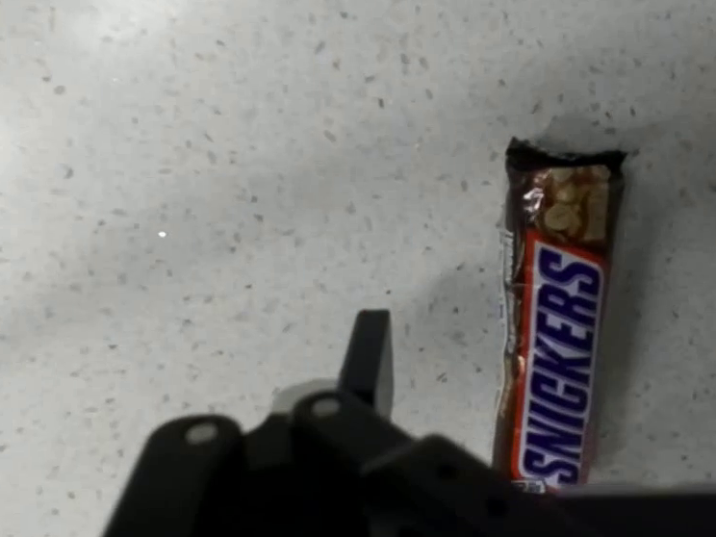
distance the bar seen at <557, 330> to the spot at pixel <677, 216>: 5.4cm
straight-line distance the spot at pixel <651, 421> to the spot at pixel <559, 4>: 13.7cm
distance from camera to the bar seen at <557, 330>: 19.6cm
